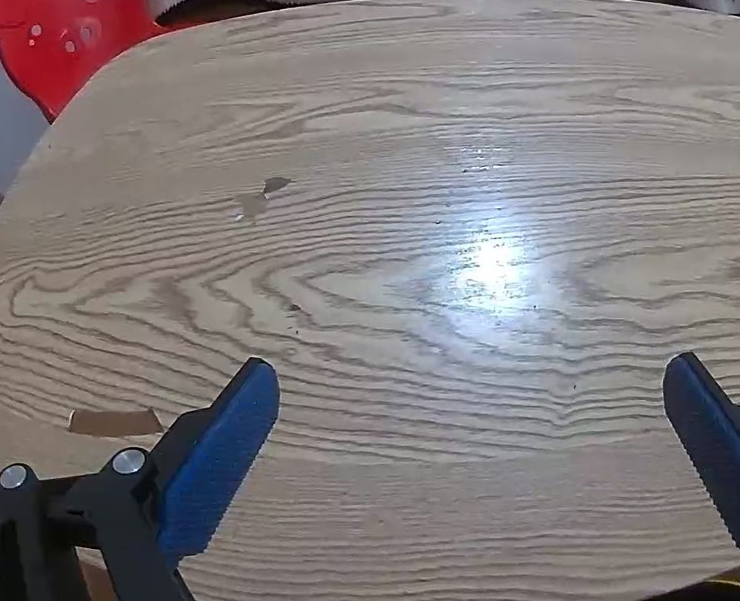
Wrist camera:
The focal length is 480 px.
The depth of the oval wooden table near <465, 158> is 302 mm.
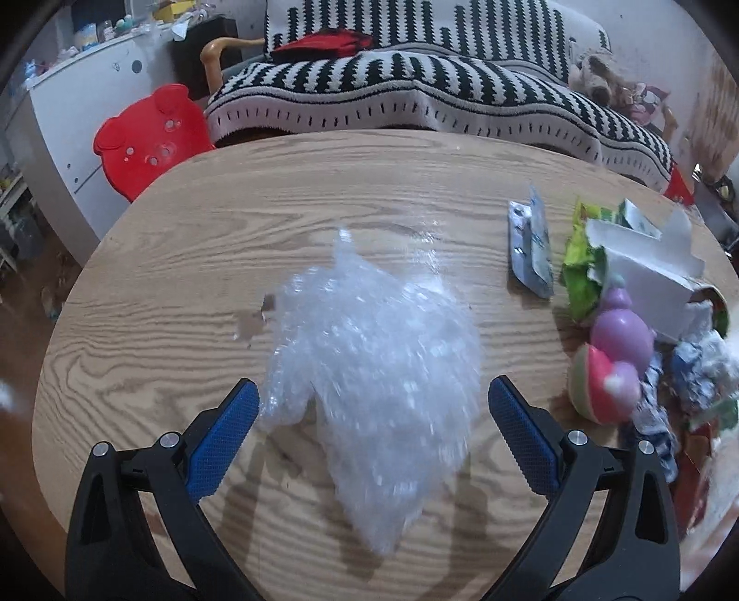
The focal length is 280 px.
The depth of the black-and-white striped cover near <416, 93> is 555 mm.
